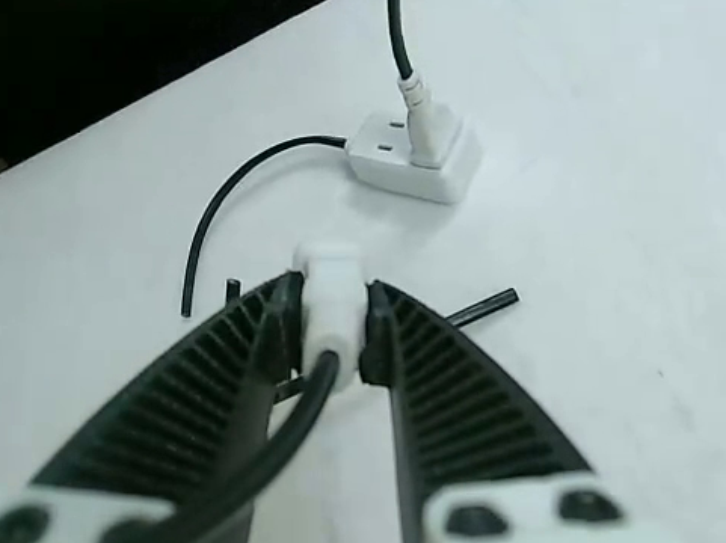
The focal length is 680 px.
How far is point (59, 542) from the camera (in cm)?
7.1
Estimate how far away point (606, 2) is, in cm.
28.9
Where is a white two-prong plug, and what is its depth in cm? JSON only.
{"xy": [421, 156], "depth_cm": 25.3}
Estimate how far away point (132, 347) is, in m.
0.300
